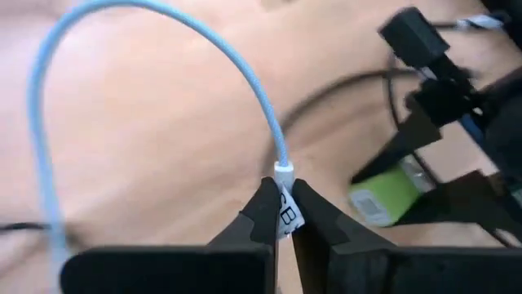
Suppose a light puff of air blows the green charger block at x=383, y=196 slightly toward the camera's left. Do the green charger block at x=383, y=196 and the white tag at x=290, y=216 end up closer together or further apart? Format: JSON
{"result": "closer together"}
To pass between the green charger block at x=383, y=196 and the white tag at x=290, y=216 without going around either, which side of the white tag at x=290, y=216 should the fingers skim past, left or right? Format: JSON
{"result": "right"}
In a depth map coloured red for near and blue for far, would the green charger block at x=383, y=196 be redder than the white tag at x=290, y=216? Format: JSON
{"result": "no"}
